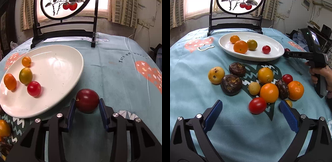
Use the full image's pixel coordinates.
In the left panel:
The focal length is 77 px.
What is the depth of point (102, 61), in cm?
21.8
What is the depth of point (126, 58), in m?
0.23
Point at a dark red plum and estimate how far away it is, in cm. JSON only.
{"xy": [87, 100], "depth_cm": 10.9}
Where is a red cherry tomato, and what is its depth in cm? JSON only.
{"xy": [34, 88], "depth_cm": 11.5}
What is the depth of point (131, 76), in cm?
17.3
